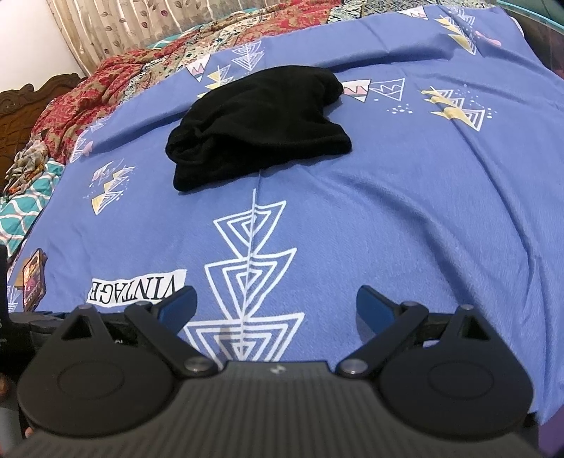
Give an estimate of the distance between the red patterned quilt @ (116, 81) and pixel (235, 302). Round it. approximately 0.96 m
is pixel (96, 321) closer than 0.1 m to the camera yep
Depth check: which is nearer the camera, the red patterned quilt @ (116, 81) or pixel (408, 249)? pixel (408, 249)
